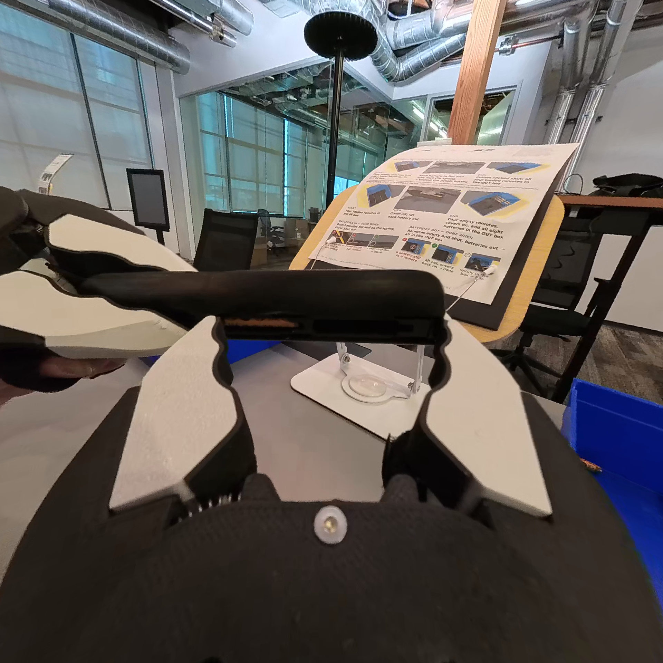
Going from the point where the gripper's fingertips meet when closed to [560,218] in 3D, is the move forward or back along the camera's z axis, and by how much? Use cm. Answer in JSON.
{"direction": "forward", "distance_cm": 18.5}

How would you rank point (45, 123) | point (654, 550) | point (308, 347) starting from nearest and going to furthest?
point (654, 550) < point (308, 347) < point (45, 123)

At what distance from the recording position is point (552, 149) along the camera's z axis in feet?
1.454

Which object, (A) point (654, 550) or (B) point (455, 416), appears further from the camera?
(A) point (654, 550)

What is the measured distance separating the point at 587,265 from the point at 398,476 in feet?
8.154

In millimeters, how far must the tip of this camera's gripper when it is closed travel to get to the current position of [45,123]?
5601

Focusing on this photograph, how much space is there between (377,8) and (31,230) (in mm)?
4001

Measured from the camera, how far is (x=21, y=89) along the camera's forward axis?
10.795 ft

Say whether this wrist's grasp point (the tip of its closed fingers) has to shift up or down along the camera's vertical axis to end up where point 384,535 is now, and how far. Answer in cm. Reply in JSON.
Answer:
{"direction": "down", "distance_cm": 4.4}

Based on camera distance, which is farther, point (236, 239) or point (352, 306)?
point (236, 239)

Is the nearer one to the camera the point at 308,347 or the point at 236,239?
the point at 308,347

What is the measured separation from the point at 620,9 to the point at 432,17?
1.289m

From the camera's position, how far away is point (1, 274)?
0.442 ft

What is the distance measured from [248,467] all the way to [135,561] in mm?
34

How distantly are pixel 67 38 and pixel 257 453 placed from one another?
583.3cm

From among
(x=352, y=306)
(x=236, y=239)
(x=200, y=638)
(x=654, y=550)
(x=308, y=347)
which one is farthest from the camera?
(x=236, y=239)

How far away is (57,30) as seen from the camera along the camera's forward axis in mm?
3369

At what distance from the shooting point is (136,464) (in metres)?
0.062

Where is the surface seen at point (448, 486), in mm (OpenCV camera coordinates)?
(28, 37, 65)

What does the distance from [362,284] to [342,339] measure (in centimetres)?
3.0

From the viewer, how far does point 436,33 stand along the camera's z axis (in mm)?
2382

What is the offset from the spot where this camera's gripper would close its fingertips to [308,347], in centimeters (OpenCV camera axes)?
(-4.9, 4.3, 45.5)

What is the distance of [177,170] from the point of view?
452.8cm

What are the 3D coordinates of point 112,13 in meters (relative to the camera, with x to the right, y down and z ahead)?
(-2.470, -3.584, 3.136)

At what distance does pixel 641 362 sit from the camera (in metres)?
2.511

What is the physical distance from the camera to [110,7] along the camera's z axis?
312.9cm

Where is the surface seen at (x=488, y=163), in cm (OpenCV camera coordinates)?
(24.3, -25.9, 43.0)
